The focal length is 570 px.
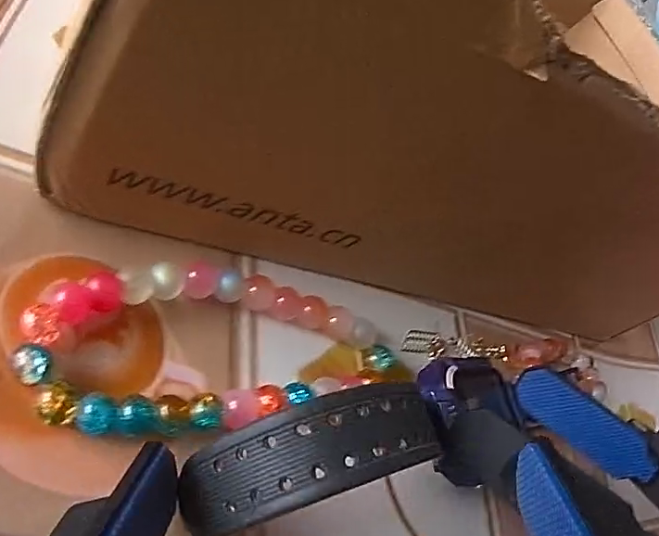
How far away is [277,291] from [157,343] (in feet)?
0.136

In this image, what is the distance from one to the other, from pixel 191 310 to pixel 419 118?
0.261 ft

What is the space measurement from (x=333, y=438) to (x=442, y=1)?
83 mm

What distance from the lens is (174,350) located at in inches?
5.69

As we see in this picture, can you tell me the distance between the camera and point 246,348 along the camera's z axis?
0.521 feet

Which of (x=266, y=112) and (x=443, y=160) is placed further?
(x=443, y=160)

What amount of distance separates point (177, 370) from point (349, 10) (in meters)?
0.096

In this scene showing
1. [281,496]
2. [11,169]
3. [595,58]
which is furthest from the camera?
[595,58]

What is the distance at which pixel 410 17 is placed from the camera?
0.100 meters

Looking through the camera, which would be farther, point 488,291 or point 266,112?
point 488,291

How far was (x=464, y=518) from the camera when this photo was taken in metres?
0.176

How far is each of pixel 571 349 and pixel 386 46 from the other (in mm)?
220

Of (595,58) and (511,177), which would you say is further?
(595,58)

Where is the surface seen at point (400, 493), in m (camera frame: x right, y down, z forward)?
(0.022, 0.070, 0.165)

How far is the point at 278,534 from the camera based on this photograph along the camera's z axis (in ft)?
0.441

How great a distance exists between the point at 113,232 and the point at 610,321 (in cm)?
24.0

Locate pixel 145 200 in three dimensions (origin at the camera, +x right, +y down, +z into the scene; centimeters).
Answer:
(-4.7, -1.8, 14.1)

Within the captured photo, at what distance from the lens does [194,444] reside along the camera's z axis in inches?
5.26

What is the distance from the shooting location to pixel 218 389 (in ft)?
0.481

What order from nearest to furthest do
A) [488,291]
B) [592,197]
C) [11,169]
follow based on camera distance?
[11,169], [592,197], [488,291]

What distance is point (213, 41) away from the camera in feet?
0.332

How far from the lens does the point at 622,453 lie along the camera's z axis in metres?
0.173

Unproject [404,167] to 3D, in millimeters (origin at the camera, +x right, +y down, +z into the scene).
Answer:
(19, -26, 142)
